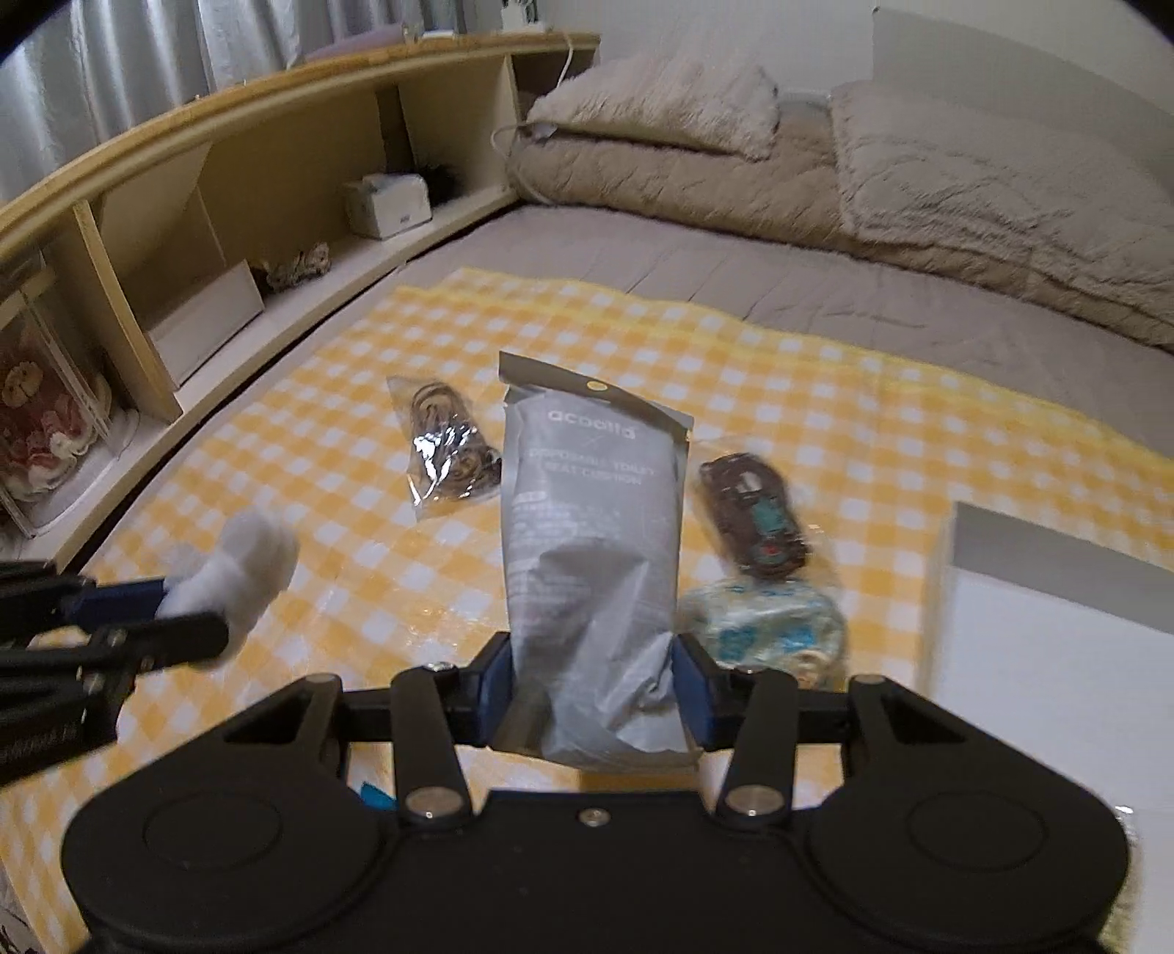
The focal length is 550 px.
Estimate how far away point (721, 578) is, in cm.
31.0
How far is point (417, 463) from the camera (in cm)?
38.2
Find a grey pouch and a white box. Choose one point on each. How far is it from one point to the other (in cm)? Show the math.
Grey pouch: at (593, 461), depth ≈ 14.5 cm
White box: at (385, 207), depth ≈ 65.9 cm
Offset across the image ≈ 52.4 cm
Depth offset = 65.9 - 14.5 = 51.4 cm
Total distance = √(offset across the image² + depth offset²) = √(52.4² + 51.4²) = 73.4 cm
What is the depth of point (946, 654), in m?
0.247
